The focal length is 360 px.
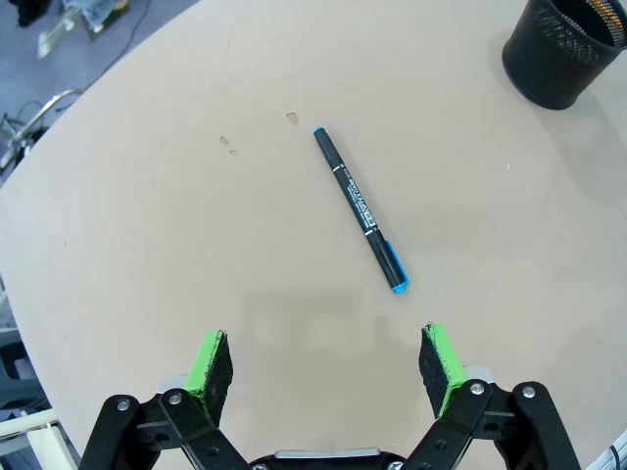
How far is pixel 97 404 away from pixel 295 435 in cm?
19.3

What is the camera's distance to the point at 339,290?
0.246 metres

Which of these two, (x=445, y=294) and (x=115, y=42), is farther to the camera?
(x=115, y=42)

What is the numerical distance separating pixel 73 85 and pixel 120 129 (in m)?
1.684

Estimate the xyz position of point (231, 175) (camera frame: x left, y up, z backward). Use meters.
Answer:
(0.063, 0.050, -0.267)

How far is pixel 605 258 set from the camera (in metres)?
0.217

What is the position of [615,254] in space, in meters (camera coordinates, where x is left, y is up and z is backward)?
(-0.249, -0.011, -0.215)

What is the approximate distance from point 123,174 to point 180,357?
167mm

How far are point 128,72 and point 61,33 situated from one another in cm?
212.8

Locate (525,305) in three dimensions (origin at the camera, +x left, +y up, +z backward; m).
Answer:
(-0.155, -0.048, -0.225)

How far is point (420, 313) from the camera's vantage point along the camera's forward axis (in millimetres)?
236

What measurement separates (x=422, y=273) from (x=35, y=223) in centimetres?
38.0

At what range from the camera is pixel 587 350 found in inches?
8.32

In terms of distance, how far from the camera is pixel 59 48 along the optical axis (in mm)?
1487

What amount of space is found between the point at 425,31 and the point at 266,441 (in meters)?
0.359

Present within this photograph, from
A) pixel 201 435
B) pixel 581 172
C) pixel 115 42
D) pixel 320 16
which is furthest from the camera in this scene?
pixel 115 42

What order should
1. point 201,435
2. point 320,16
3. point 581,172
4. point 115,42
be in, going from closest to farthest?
1. point 201,435
2. point 581,172
3. point 320,16
4. point 115,42

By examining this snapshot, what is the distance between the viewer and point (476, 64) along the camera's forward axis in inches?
9.79

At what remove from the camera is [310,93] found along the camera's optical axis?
266mm

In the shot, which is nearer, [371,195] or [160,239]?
[371,195]

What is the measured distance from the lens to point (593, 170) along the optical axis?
0.738 feet

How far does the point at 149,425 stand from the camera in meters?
0.088

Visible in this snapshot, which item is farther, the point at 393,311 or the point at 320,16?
the point at 320,16
